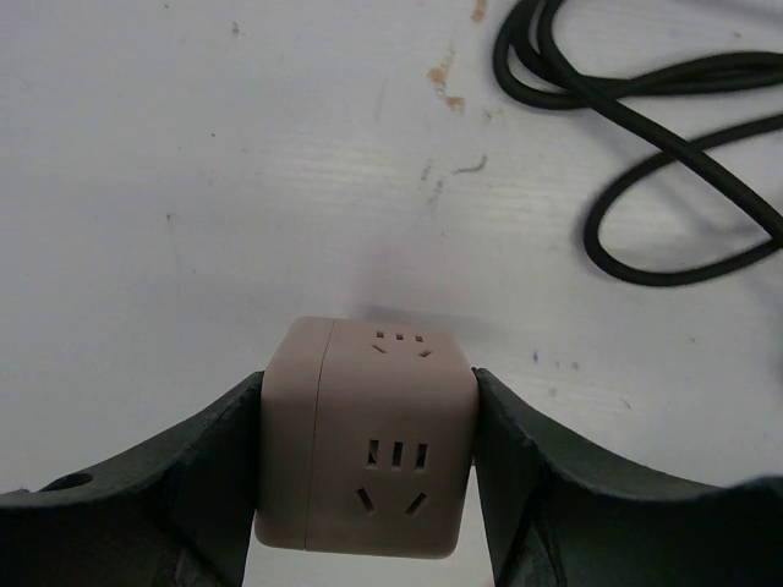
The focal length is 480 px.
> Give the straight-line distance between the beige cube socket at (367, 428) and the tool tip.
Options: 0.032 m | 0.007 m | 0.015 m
0.032 m
